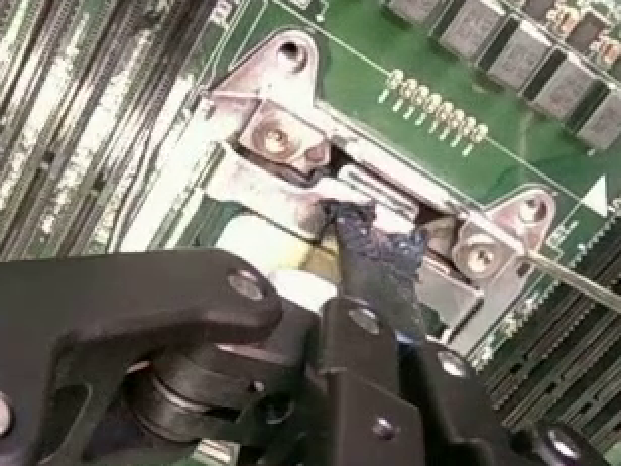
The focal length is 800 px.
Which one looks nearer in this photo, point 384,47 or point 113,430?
point 113,430

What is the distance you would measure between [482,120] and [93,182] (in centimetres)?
7.4

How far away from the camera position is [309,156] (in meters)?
0.152

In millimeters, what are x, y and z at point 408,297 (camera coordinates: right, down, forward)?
(17, 11, 140)

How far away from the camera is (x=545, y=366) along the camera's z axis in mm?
175

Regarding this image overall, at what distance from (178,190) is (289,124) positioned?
0.084 feet

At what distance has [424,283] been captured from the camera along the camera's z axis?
160mm

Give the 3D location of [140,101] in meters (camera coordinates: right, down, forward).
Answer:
(-0.031, -0.024, 0.148)

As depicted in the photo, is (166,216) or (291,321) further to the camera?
(166,216)

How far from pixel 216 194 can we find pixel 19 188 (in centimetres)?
3.8

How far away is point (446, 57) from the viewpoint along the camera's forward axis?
14.8cm

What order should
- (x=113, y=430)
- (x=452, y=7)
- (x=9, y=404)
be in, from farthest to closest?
(x=452, y=7) > (x=113, y=430) > (x=9, y=404)

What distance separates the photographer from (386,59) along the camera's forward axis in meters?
0.147

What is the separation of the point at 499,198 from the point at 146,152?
6.9cm

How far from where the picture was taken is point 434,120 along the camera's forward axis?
0.152 metres

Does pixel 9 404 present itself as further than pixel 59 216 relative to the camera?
No

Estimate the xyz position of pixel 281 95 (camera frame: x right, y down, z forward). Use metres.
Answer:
(-0.005, -0.024, 0.147)

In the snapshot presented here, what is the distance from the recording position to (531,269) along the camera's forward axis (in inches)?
6.34

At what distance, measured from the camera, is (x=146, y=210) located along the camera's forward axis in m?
0.157

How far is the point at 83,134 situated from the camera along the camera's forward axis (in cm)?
15.0

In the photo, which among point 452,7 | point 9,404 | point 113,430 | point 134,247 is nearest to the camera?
point 9,404
